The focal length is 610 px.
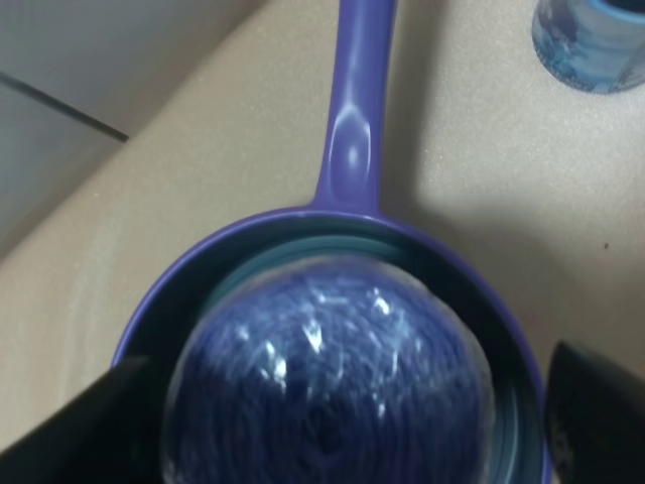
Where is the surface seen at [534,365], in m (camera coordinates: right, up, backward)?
(0.063, -0.036, -0.188)

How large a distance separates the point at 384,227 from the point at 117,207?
11.9 cm

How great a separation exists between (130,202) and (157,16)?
7.4 cm

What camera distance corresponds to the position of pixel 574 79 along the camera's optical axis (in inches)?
8.50

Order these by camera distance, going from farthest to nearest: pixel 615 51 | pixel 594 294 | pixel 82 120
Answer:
pixel 82 120
pixel 594 294
pixel 615 51

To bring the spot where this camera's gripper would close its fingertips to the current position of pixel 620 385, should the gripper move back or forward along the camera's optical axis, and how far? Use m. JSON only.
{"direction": "back", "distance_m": 0.023}

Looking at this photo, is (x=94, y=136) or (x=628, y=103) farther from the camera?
(x=94, y=136)

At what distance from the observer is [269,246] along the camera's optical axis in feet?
0.74

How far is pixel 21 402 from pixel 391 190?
175 millimetres

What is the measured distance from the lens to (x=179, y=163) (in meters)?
0.25

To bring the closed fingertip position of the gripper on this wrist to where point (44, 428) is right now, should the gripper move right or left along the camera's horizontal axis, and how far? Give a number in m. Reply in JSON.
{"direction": "left", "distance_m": 0.045}

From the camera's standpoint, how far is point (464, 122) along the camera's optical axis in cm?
23.1

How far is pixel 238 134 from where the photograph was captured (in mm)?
248

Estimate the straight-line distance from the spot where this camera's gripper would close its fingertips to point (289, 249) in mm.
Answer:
112

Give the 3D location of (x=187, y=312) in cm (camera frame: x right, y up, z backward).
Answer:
(-5.3, -2.5, -23.1)

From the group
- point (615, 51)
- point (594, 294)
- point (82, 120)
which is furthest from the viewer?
point (82, 120)

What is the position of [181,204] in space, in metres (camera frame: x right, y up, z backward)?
(-0.059, 0.017, -0.249)

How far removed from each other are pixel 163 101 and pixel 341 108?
9.5 centimetres

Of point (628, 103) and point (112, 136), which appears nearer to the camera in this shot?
point (628, 103)

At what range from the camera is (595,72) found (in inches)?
8.09

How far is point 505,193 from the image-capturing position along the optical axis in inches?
8.91

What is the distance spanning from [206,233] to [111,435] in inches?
6.11

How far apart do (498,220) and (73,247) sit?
0.17 meters

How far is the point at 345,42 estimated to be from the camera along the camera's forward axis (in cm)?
19.2

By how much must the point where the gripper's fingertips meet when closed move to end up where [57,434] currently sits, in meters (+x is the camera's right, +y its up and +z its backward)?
(-0.042, 0.003, 0.035)

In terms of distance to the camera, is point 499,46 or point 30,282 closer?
point 499,46

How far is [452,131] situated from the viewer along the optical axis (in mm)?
232
